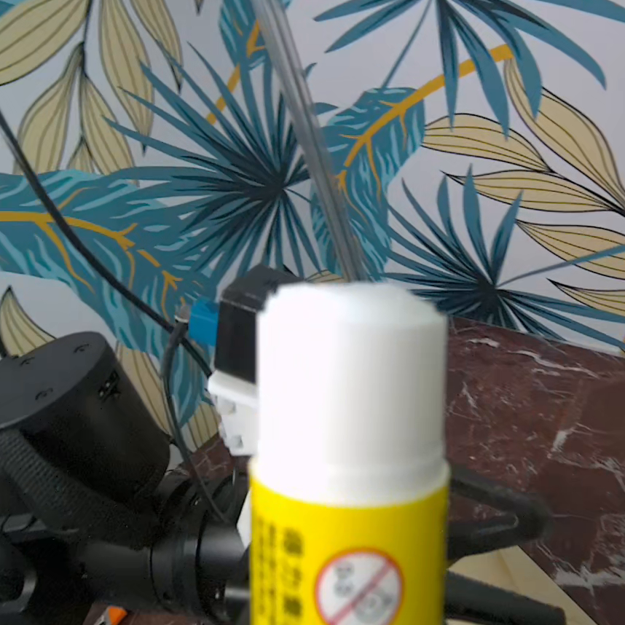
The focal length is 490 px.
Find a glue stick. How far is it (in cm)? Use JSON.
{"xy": [347, 470], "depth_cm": 4.8}
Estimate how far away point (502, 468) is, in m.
0.59
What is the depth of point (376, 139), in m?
0.80
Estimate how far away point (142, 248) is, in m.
0.74
